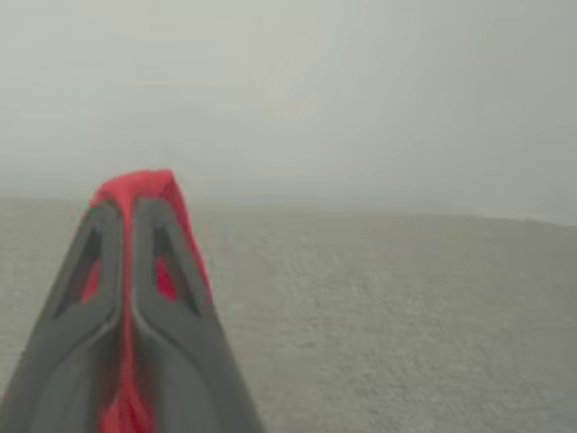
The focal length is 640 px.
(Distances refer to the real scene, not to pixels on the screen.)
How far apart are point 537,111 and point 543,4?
0.088 metres

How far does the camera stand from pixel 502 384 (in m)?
0.318

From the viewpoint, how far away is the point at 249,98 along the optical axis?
52.1 centimetres

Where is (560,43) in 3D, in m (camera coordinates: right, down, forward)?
(0.205, -0.133, 0.538)

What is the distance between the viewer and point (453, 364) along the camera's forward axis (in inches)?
12.75

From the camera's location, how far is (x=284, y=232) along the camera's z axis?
399mm

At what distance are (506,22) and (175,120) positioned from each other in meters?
0.262

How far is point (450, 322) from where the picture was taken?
1.147ft

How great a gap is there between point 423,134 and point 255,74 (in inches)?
5.96

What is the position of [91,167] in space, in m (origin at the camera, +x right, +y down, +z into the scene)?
(-0.169, -0.042, 0.533)

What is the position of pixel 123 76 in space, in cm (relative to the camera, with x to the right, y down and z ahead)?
(-13.0, -11.2, 49.4)

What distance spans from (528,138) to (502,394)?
32.0cm

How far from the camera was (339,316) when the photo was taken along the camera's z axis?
1.102 feet

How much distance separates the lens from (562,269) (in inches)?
16.56

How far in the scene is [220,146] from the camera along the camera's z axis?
0.541 meters

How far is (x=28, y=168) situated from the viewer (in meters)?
0.523
